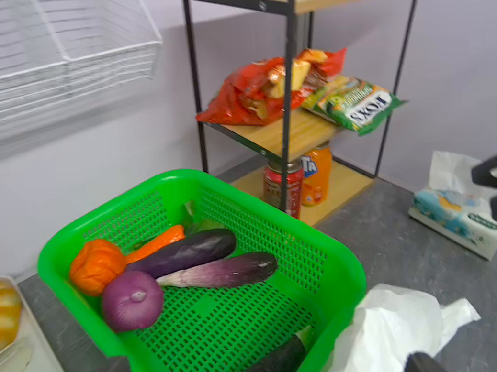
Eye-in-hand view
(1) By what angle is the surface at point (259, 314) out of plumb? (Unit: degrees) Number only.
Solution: 88
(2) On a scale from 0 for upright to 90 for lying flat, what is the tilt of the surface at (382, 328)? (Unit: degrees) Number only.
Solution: 55
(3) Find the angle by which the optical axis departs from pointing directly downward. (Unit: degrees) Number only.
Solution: 54
